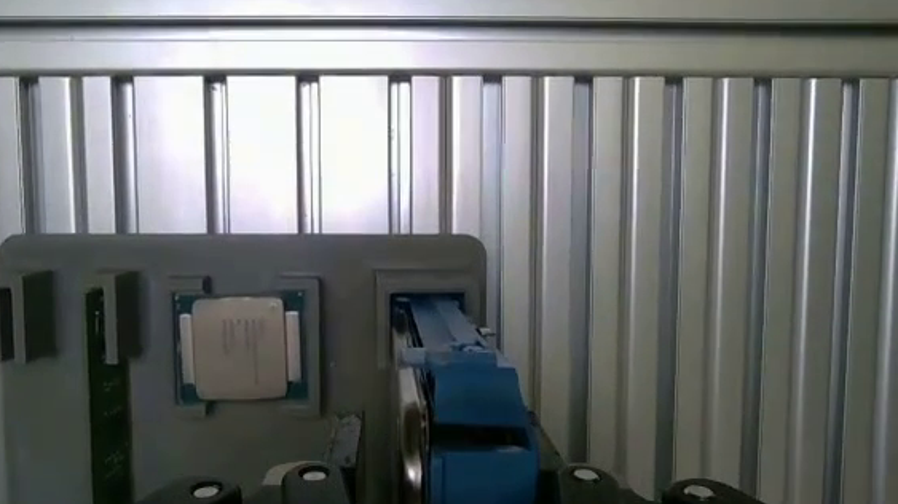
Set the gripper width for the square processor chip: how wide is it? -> I'd say 5.2 cm.
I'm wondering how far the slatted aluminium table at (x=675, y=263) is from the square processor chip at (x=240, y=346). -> roughly 19.2 cm
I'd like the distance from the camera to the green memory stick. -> 25.2 cm from the camera.
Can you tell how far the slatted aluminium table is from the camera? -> Around 27.9 cm.
